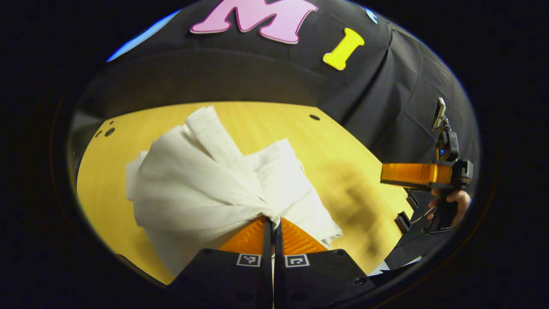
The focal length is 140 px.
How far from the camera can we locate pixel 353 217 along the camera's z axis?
0.781 feet

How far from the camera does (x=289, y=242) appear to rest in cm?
9.2

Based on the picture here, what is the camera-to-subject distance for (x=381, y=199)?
292 millimetres

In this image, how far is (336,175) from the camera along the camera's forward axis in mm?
326

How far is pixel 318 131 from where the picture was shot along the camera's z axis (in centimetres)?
47.7

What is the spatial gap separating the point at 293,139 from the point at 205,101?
1.142ft

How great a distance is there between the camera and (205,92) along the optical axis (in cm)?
36.9

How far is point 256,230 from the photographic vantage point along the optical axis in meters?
0.112

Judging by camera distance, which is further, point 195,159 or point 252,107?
point 252,107

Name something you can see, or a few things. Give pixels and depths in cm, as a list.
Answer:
- table (351, 171): 35.5 cm
- white trousers (201, 189): 15.6 cm

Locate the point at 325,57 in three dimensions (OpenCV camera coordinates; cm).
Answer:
(19.8, -43.7, 37.0)

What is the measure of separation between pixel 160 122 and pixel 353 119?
919 millimetres

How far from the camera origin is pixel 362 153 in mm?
453

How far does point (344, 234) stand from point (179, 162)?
0.322 m

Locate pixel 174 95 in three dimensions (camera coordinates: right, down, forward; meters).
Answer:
(-0.332, -0.231, 0.322)

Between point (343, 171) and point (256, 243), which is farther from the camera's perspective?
point (343, 171)

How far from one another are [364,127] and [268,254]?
874 mm

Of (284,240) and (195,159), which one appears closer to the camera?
(284,240)
